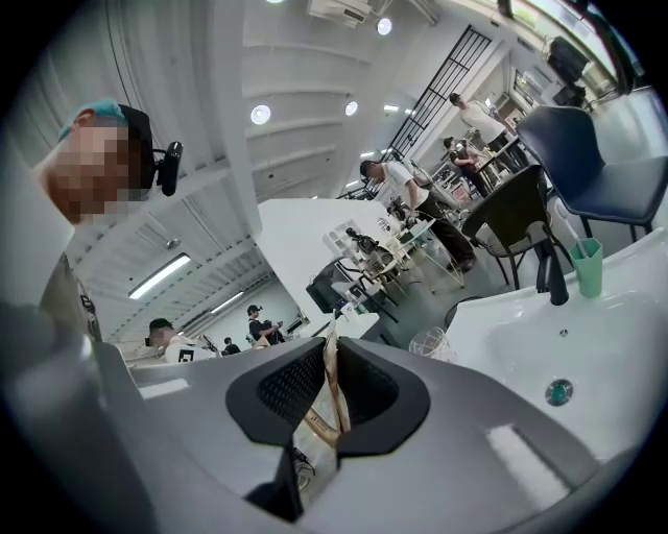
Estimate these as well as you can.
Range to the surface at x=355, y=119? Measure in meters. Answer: 4.50 metres
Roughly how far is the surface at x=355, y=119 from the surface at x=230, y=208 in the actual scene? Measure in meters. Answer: 5.50 metres
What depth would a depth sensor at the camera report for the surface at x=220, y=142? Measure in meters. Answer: 1.12 metres
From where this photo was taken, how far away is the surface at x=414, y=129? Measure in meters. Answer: 3.65 metres
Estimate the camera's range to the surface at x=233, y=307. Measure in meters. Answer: 3.86 metres
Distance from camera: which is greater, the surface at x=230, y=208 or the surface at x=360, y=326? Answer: the surface at x=230, y=208
